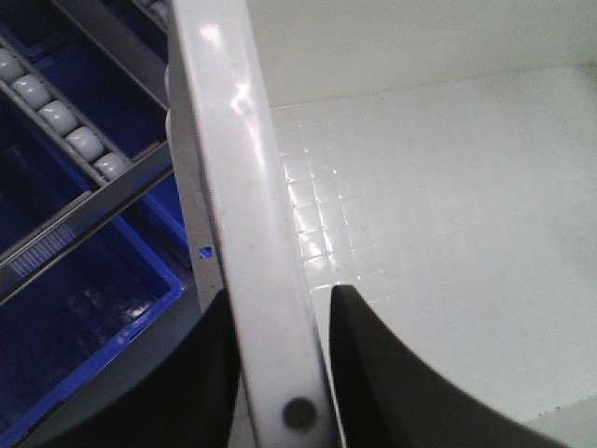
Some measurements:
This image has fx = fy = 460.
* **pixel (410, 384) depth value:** 7.6cm
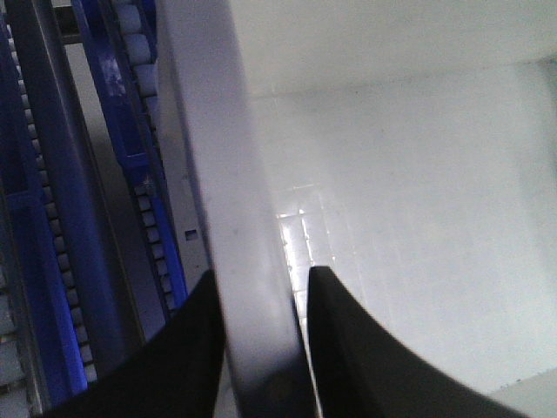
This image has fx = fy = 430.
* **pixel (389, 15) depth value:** 23.0cm
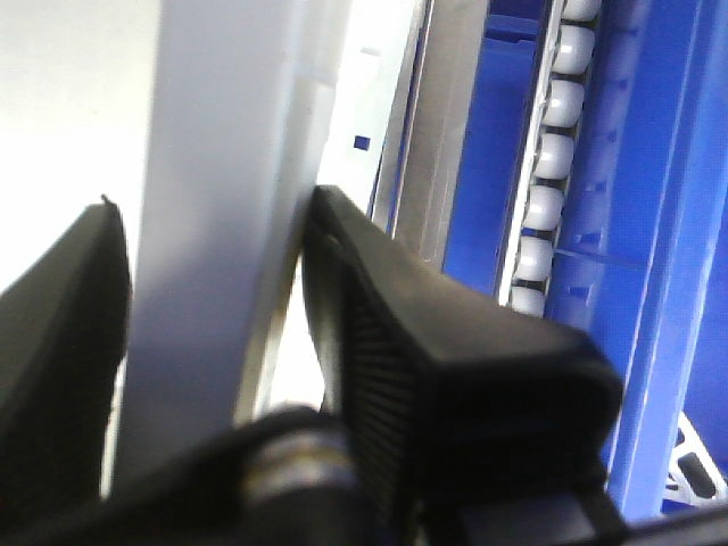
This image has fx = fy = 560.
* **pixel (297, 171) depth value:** 9.1cm
